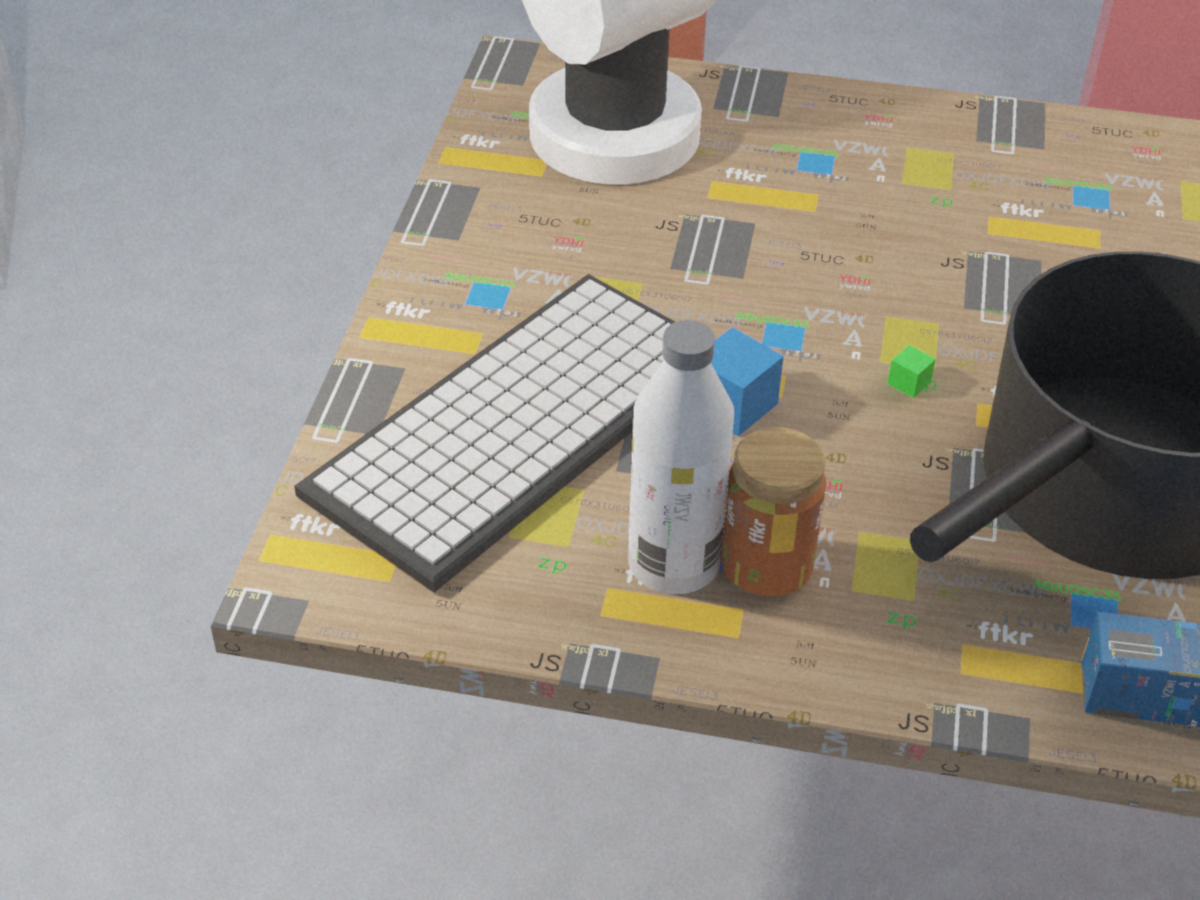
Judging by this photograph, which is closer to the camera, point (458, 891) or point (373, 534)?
point (373, 534)

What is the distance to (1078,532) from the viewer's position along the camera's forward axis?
1126 millimetres

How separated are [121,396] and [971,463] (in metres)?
1.289

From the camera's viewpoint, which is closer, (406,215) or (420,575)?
(420,575)

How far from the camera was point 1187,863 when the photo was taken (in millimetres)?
1718

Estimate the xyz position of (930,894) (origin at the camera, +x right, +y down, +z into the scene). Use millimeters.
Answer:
(319, 429, 1689)

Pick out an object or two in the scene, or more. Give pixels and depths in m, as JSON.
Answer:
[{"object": "jar", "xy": [773, 511], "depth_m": 1.060}]

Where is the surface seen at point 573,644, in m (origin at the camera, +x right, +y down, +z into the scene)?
(-0.017, 0.121, 1.089)

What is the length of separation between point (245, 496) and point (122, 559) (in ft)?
0.526

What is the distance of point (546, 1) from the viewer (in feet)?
4.476

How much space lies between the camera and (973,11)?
2.863 metres

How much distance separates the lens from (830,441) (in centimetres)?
122.2

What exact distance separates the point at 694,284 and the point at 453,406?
0.773 feet

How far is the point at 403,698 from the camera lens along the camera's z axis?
184.7 centimetres

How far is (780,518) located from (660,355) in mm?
239

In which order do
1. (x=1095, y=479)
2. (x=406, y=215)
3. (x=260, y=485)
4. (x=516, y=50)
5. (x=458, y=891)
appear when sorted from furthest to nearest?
(x=260, y=485)
(x=458, y=891)
(x=516, y=50)
(x=406, y=215)
(x=1095, y=479)

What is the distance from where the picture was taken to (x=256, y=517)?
6.662 ft

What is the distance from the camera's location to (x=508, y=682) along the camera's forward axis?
3.536 feet
